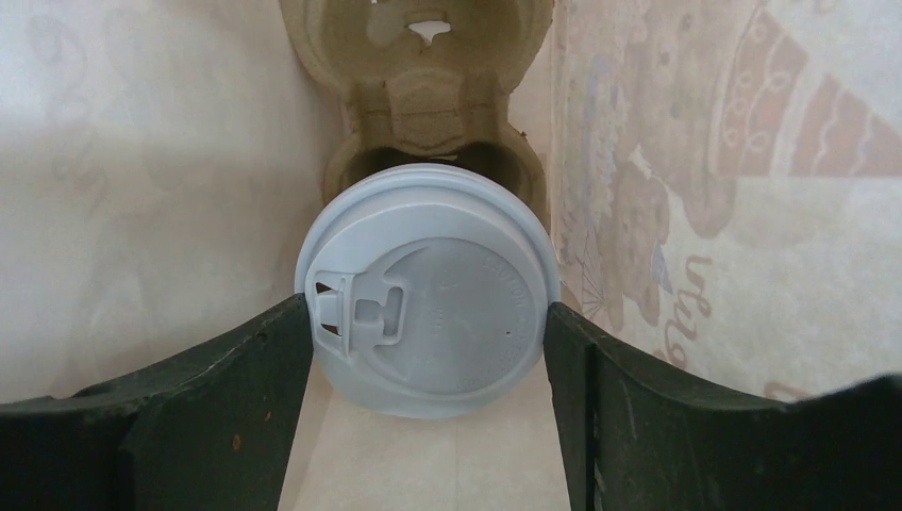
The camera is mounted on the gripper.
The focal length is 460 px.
How far do the arm's fingertips sit from the white lid at pixel (x=427, y=272), in centimeters?
Answer:
2.3 cm.
